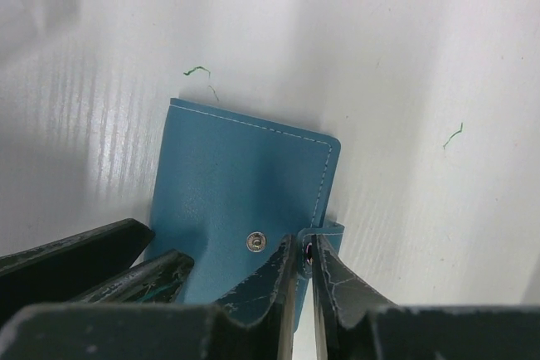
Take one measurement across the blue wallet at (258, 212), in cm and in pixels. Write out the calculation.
Physical size ≈ 9.2 cm
Endpoints: (153, 196), (341, 226)
Apparent size = √((341 − 153)² + (226 − 196)²) = 190 px
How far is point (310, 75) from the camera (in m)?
0.169
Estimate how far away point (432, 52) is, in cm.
18.1
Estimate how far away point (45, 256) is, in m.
0.116
